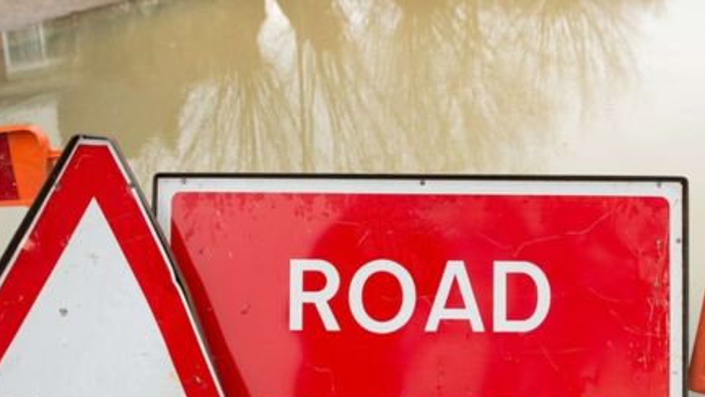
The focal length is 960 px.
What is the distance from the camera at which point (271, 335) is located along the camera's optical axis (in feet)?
7.35

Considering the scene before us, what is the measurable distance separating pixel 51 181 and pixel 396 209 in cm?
77

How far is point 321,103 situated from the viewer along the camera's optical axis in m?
8.84

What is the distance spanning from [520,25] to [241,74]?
17.4 feet

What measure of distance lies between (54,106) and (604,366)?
25.2 feet

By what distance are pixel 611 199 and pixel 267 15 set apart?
12.8 meters

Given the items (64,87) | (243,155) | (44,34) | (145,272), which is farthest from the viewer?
(44,34)

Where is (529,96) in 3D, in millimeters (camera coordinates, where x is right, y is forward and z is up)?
(1719, 9225, 985)

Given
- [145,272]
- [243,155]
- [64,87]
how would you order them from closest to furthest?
[145,272]
[243,155]
[64,87]

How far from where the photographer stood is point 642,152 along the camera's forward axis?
7269 millimetres

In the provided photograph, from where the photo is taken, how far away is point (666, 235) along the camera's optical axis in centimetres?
224

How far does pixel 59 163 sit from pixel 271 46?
1001 centimetres

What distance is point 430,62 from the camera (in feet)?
35.7

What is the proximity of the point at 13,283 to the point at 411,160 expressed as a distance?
4961 millimetres

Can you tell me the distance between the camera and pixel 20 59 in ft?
37.4

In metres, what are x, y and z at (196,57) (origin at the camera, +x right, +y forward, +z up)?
(-1.83, 11.34, 1.65)

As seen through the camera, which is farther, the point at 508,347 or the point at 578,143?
the point at 578,143

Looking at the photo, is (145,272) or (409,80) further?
(409,80)

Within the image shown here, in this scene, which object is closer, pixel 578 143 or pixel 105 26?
pixel 578 143

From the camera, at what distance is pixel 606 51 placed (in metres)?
11.9

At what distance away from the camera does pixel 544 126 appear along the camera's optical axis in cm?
813

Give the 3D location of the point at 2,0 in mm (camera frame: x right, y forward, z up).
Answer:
(-5630, 15713, 3191)

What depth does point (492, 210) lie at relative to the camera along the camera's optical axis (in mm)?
2229
